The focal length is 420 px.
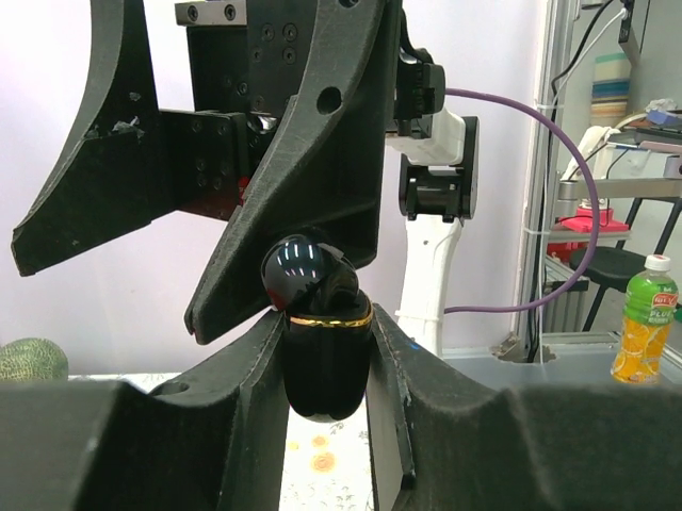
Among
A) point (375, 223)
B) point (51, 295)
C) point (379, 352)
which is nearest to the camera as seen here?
point (379, 352)

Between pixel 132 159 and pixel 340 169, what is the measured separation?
0.310 ft

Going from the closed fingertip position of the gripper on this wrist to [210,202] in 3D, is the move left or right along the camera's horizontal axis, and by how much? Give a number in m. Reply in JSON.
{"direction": "left", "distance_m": 0.058}

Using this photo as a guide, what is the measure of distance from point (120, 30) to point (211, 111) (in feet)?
0.15

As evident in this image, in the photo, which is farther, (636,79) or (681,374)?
(636,79)

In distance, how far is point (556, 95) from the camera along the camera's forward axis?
0.63 metres

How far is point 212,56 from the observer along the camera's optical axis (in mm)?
186

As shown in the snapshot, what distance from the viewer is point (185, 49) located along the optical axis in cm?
65.4

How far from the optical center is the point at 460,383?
0.254 ft

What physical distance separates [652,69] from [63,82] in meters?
3.68

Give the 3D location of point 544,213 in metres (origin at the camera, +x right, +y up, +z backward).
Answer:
(0.358, 0.078, -0.704)

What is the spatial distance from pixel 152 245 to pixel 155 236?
17 mm

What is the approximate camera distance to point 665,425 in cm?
3.3

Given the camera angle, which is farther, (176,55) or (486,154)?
(486,154)

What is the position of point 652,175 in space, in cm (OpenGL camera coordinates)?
(55.6, 14.6, -71.7)

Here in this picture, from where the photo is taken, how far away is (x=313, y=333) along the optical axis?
0.11 m

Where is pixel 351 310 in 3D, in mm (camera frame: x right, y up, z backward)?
(5, -14, -113)

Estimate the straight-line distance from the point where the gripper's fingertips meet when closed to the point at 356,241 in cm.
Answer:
3.1

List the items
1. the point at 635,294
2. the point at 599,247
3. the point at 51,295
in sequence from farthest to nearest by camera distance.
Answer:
the point at 599,247, the point at 51,295, the point at 635,294

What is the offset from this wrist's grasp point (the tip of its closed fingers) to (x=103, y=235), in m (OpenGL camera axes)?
(-0.095, 0.028, -0.025)

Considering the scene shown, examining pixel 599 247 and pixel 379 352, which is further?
pixel 599 247

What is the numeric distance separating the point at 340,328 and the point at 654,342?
2.420 feet

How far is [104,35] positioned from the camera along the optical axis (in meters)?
0.17

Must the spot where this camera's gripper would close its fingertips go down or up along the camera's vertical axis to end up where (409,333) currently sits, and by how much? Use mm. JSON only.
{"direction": "down", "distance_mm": 72}

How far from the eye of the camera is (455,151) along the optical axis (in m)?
0.47

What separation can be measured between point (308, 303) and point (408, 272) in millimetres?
417

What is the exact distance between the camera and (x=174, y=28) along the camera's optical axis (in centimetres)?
64.4
